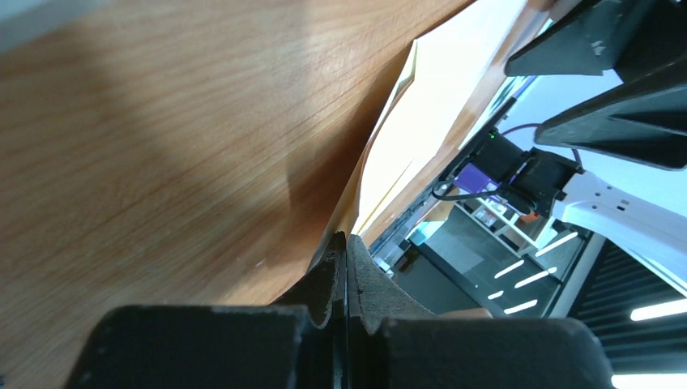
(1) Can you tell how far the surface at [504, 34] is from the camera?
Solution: It's about 184 mm away.
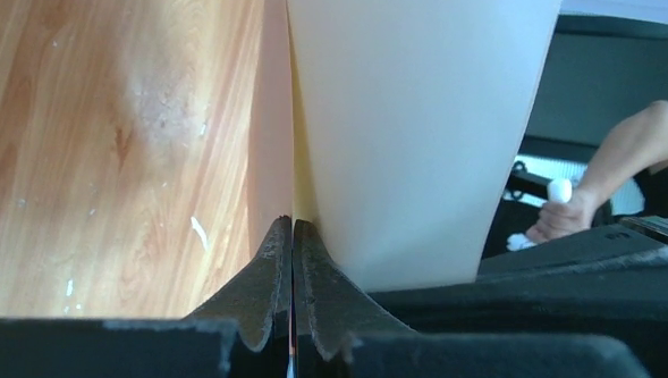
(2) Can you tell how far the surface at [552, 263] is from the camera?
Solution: It's about 115 mm away.
